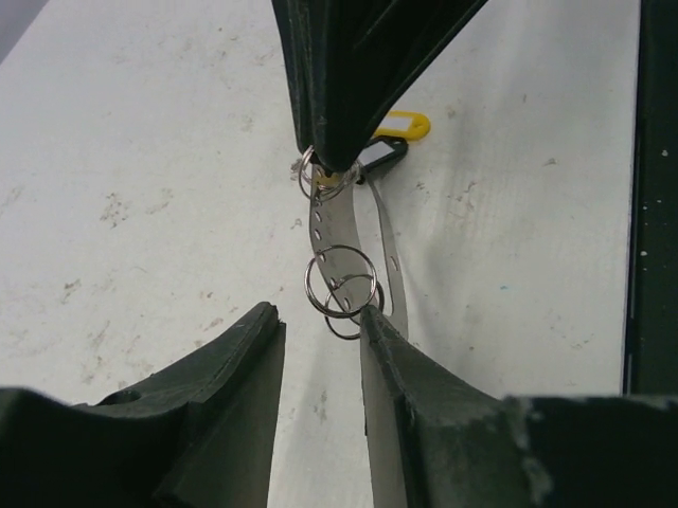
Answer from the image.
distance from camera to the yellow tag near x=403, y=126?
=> 29.2 centimeters
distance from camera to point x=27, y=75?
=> 53.9 centimeters
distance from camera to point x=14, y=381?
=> 31.0 centimeters
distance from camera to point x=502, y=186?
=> 25.0 centimeters
